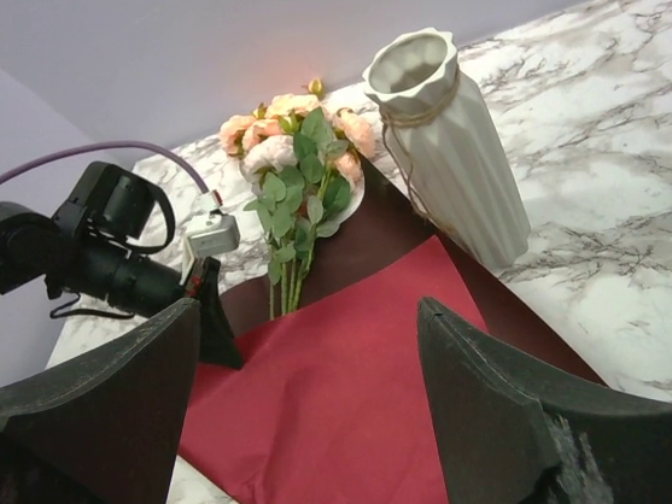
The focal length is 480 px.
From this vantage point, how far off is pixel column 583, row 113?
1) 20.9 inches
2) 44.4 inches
1) 20.9 inches
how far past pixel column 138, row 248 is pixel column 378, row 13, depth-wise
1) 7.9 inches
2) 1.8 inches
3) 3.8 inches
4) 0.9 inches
1) 7.9 inches
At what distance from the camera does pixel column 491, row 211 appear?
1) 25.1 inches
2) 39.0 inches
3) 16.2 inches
3) 16.2 inches
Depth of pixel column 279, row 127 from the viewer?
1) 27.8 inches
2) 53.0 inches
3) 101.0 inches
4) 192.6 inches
1) 27.8 inches
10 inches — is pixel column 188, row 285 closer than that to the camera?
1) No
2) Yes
1) No
